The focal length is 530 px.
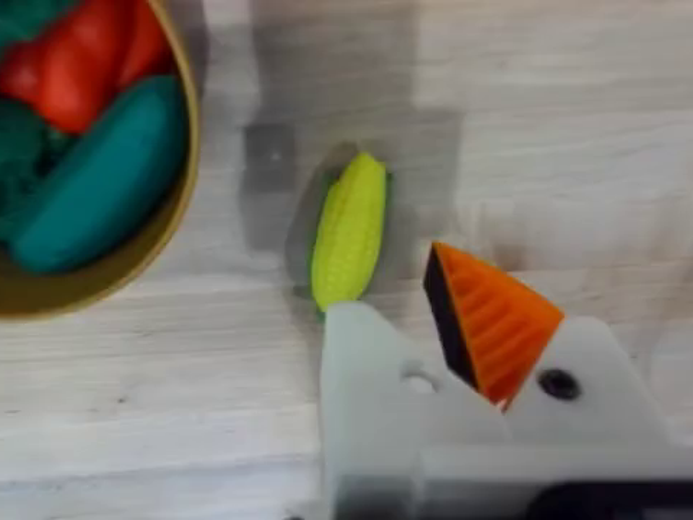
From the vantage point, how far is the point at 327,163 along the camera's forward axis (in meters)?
0.279

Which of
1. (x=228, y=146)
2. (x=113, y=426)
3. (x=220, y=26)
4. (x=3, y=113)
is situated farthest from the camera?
(x=113, y=426)

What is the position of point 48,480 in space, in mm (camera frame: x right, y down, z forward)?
(-191, 141, 321)

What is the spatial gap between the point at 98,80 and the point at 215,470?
0.863 feet

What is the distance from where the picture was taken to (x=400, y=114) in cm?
27.6

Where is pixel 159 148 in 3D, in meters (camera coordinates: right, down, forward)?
(-0.064, -0.039, 0.177)

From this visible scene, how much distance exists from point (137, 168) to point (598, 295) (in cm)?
28.5

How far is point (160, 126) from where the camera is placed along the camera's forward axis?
0.570ft

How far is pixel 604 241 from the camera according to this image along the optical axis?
32.6 centimetres

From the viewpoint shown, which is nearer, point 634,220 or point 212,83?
point 212,83

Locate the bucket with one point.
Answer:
[116, 282]

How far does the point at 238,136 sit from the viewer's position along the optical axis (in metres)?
0.265

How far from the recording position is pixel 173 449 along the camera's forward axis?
1.079 ft

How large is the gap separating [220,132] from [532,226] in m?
0.183

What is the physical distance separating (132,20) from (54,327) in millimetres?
191

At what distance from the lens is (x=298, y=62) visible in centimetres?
25.7

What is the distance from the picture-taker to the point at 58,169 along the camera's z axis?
0.175m

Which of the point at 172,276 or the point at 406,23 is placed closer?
the point at 406,23
